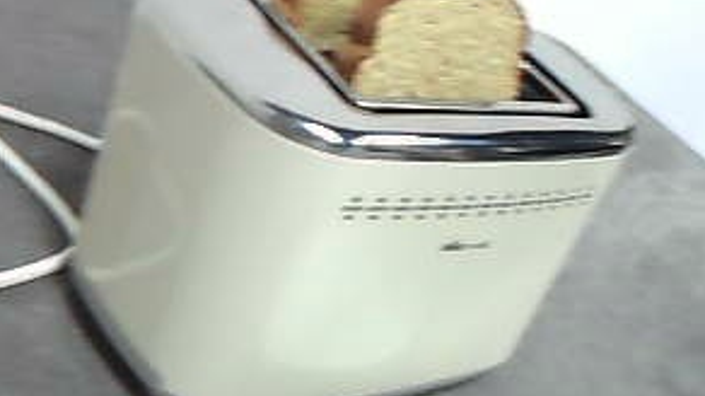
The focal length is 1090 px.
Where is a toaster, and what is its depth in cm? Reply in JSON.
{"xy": [298, 247], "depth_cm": 46.5}
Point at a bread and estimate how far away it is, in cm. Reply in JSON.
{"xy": [435, 35], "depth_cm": 49.3}
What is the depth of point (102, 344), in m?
0.558
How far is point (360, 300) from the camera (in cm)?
51.1
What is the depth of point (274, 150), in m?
0.438
